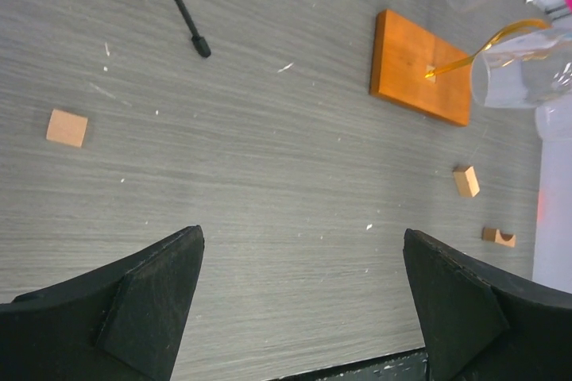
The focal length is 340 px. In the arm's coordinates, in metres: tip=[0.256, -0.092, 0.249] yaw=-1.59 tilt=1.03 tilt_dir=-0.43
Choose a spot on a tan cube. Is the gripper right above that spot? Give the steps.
Tan cube: pixel (66, 131)
Spot straight below the gripper: (175, 215)
Error right in the picture ≈ -0.091 m
Error up in the picture ≈ 0.070 m
Picture right, in the arm's axes = (cos(yaw), sin(yaw)) = (cos(-1.59), sin(-1.59)) = (-0.019, -1.000)
Picture up, in the arm's axes = (-sin(yaw), cos(yaw)) = (1.000, -0.019)
Move = error right × picture right + error up × picture up = -0.091 × (-0.019, -1.000) + 0.070 × (1.000, -0.019) = (0.072, 0.090) m
New position = tip + move = (0.256, -0.092) + (0.072, 0.090) = (0.328, -0.002) m
Length of the move = √(0.072² + 0.090²) = 0.115 m
Lined up (within 0.02 m)? 0.115 ≥ 0.02, so no
